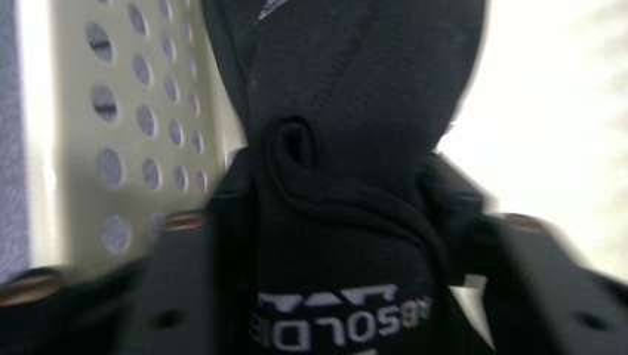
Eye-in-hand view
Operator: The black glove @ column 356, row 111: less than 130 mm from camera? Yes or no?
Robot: yes
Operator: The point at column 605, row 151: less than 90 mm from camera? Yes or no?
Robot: no
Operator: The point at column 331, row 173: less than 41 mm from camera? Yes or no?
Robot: no
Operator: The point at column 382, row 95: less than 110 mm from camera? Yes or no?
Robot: yes
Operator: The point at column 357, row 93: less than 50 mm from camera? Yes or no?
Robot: no
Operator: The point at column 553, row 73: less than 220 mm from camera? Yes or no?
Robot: yes
